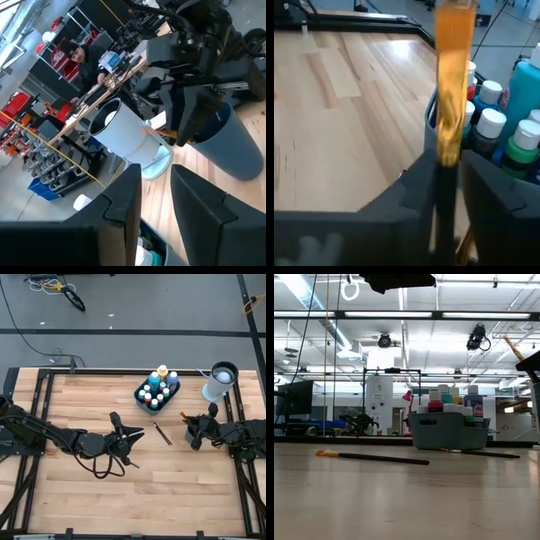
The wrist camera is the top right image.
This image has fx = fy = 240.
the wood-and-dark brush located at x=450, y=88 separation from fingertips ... 0.04 m
